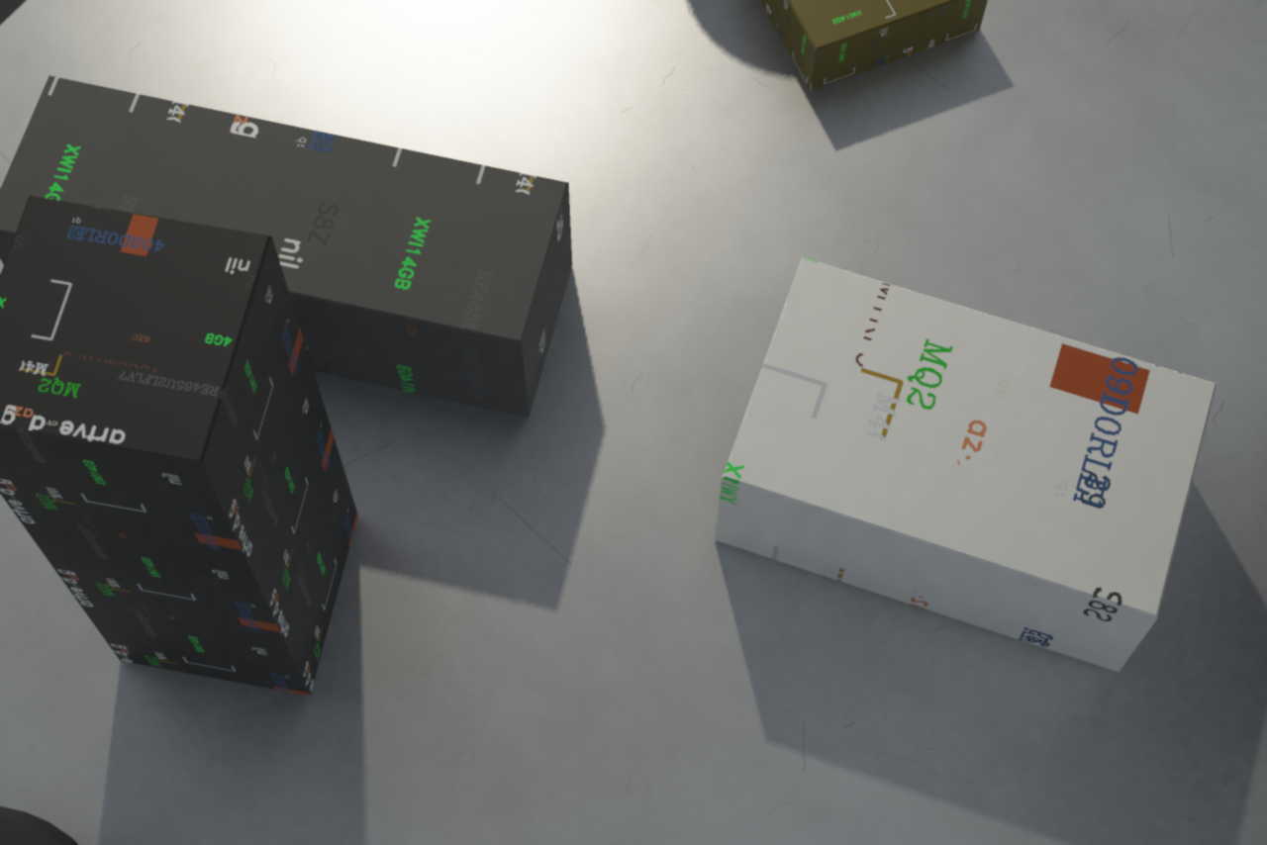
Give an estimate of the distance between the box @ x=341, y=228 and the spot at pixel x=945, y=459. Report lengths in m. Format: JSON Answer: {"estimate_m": 0.234}
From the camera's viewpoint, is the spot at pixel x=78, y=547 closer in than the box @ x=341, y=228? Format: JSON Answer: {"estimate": true}
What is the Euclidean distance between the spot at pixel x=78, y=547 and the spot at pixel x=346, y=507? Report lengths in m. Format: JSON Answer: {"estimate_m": 0.130}
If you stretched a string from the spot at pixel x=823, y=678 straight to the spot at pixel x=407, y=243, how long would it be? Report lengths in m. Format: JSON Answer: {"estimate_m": 0.219}
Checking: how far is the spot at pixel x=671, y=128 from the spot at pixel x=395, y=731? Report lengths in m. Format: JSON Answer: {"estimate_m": 0.276}
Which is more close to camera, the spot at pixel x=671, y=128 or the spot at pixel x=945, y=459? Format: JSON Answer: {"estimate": "spot at pixel x=945, y=459"}
